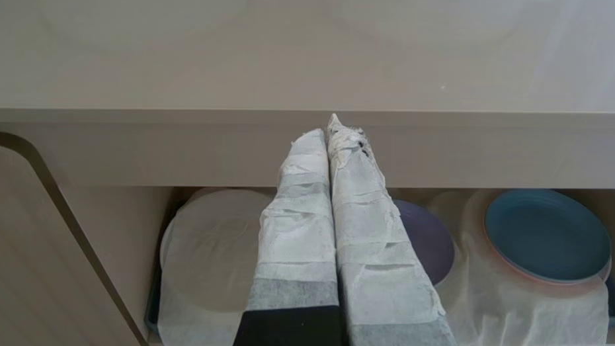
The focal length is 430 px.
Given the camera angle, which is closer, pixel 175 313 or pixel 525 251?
pixel 175 313

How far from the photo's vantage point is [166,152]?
0.357m

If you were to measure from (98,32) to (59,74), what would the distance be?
0.068m

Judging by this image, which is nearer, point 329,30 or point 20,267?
point 329,30

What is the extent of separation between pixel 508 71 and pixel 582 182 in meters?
0.136

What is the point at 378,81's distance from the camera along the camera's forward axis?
0.356 metres

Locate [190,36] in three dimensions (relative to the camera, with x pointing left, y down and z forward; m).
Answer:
(0.110, -0.128, 0.392)

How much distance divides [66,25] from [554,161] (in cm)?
47.3

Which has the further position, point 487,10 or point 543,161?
point 487,10

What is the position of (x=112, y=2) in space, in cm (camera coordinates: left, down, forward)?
(20.4, -17.8, 43.2)

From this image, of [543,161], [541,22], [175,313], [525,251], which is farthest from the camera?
[525,251]

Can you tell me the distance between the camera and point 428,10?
1.459 ft

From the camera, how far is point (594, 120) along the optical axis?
345 millimetres

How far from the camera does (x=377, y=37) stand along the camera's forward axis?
0.404 meters

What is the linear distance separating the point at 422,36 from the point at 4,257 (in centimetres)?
49.5

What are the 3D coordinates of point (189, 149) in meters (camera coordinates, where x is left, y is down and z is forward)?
(0.100, -0.020, 0.355)

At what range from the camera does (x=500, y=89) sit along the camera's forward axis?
35.5cm

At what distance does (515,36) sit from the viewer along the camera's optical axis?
415mm

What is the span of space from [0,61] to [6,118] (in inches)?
2.75

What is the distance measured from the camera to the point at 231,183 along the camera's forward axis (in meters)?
0.390

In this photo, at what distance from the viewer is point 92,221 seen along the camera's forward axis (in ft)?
1.528

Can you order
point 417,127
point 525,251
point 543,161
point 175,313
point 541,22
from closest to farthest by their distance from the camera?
point 417,127 → point 543,161 → point 541,22 → point 175,313 → point 525,251

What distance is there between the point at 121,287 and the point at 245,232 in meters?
0.240
